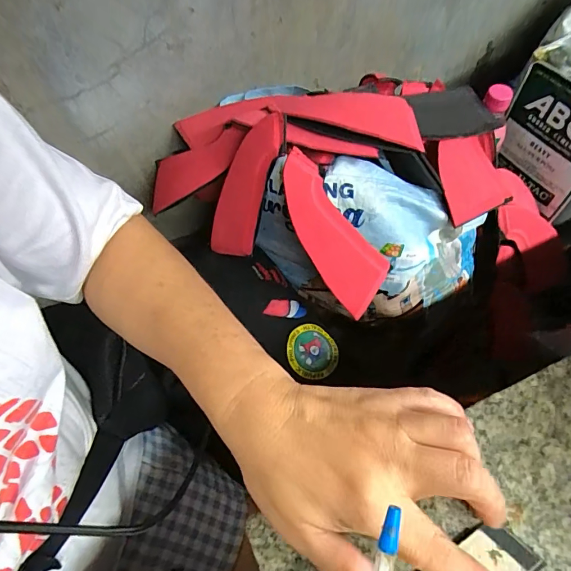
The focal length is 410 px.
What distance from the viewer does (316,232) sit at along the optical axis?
1.484 ft

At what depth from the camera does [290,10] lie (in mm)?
512

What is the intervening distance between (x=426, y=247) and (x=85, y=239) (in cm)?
35.4

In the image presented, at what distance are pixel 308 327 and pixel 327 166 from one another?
200 millimetres

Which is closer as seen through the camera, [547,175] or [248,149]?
[248,149]

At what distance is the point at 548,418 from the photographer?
249mm

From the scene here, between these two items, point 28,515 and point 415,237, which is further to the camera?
point 415,237

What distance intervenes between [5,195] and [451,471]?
0.279 metres

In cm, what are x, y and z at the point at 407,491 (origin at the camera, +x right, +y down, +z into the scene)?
(6.0, 10.2, 20.4)

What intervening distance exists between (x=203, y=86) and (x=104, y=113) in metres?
0.128

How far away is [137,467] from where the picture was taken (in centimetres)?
42.2

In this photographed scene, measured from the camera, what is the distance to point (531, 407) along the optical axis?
9.93 inches

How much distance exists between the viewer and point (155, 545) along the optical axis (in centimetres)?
40.4

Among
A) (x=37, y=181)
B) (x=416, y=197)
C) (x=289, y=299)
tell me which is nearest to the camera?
(x=37, y=181)

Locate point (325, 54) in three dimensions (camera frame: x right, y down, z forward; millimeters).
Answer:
(55, -319, 570)

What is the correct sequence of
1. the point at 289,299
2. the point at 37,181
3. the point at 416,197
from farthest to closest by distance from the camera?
1. the point at 289,299
2. the point at 416,197
3. the point at 37,181

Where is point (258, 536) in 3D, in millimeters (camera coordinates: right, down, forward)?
(-15, 138, 228)

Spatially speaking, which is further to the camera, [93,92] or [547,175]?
[547,175]

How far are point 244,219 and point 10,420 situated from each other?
0.318 metres

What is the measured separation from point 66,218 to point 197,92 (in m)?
0.340

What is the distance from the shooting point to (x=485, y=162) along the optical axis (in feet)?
1.672

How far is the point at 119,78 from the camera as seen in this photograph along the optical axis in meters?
0.480

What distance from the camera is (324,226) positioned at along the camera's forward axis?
45.1cm
